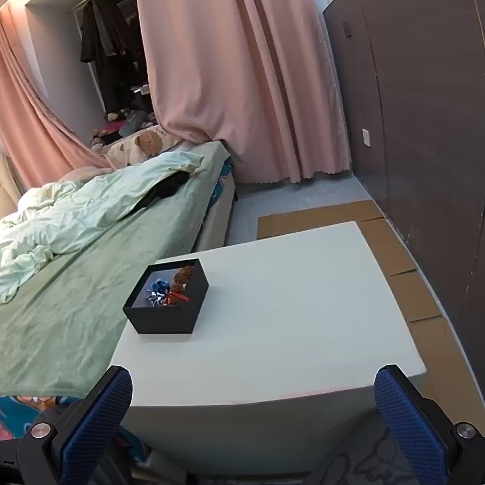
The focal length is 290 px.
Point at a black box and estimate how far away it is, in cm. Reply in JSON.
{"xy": [148, 319], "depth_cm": 43.5}
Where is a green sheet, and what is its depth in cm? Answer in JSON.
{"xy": [52, 340], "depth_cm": 51.5}
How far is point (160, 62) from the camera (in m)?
1.339
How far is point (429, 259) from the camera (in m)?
0.931
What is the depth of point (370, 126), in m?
1.243
